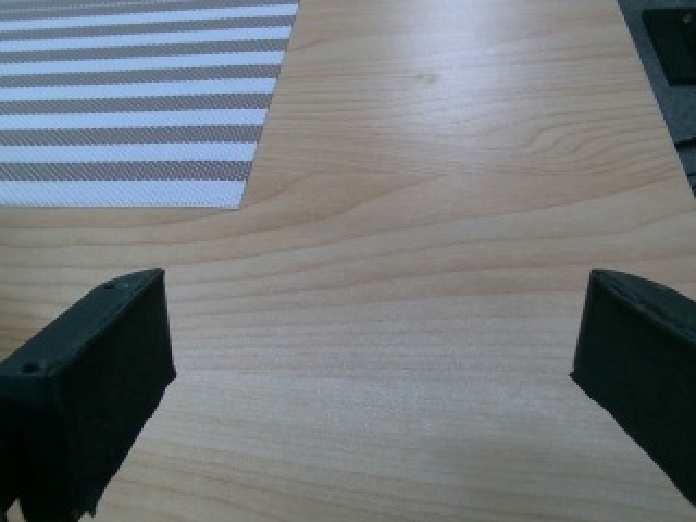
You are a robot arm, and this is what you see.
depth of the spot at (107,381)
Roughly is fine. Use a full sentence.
From the lens, the spot at (107,381) is about 0.07 m away.

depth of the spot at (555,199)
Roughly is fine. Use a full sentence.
From the lens, the spot at (555,199) is about 0.18 m away.

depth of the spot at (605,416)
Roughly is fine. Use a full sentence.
From the lens, the spot at (605,416) is about 0.14 m away.

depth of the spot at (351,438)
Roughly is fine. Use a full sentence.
From the lens, the spot at (351,438) is about 0.14 m away.

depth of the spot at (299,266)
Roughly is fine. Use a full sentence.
From the lens, the spot at (299,266) is about 0.17 m away.

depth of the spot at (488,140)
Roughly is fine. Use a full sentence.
From the lens, the spot at (488,140) is about 0.20 m away.

